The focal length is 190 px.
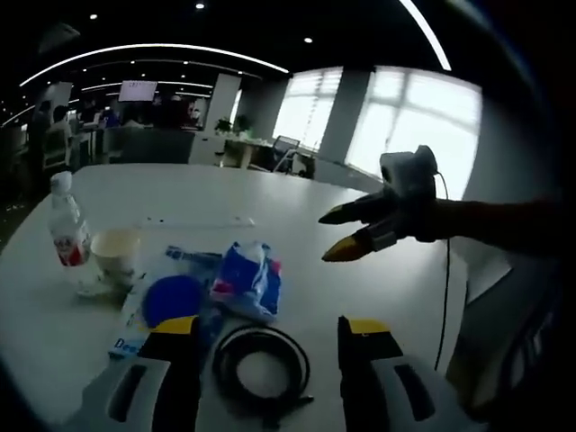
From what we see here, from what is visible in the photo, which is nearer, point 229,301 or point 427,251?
point 229,301

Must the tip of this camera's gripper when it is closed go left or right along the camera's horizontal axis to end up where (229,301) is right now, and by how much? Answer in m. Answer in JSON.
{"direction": "left", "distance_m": 0.063}

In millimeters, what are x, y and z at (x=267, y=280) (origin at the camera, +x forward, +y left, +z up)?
(294, 19, -81)

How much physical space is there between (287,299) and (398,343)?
221mm

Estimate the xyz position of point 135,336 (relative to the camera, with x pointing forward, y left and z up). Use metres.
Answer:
(0.148, 0.168, -0.125)

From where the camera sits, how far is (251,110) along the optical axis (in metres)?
4.79

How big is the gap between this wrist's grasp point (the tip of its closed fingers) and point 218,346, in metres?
0.14

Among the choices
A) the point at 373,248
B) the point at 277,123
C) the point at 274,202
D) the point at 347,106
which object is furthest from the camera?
the point at 277,123

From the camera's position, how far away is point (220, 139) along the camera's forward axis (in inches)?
111.16

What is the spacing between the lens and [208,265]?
11.51 inches

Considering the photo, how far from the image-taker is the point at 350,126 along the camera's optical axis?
2507 millimetres

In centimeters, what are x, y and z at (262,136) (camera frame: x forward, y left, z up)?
(453.4, 45.6, 239.5)

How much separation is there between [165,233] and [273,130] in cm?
452.0

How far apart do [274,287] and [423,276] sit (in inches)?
19.62

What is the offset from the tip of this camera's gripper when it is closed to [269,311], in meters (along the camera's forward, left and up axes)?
(0.119, 0.012, -0.062)

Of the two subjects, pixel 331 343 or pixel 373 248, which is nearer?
pixel 373 248

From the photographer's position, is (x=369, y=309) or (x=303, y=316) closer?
(x=303, y=316)

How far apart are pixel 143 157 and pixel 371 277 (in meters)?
1.20

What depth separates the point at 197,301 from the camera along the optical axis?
233mm

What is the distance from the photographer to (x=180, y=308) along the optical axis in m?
0.21

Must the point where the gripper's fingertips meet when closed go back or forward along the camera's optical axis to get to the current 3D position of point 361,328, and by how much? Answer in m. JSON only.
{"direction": "back", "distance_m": 0.038}

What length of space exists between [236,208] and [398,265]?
513mm

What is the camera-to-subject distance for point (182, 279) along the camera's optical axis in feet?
0.83

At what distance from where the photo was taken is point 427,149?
0.18 metres

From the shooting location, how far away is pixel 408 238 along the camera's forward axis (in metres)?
0.72

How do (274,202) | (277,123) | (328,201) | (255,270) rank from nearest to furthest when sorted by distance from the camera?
1. (255,270)
2. (274,202)
3. (328,201)
4. (277,123)

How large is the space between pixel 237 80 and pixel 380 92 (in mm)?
4022
